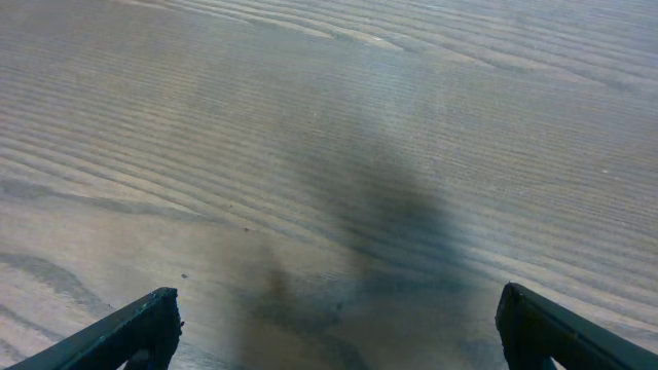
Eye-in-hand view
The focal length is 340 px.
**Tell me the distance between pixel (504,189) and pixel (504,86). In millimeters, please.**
94 mm.

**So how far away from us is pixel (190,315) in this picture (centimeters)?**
17.6 cm.

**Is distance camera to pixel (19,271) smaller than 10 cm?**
Nope.

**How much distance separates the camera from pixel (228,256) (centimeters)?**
19.1 cm.

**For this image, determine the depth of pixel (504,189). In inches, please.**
8.4 in.

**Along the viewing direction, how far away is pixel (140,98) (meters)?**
0.251 m.

